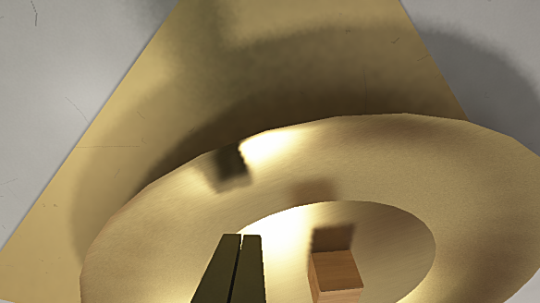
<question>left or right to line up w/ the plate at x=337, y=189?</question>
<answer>Right</answer>
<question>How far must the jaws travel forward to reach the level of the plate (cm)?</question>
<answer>2.3cm</answer>
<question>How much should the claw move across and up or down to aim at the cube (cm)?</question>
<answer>Right: 4.4cm / down: 4.6cm</answer>
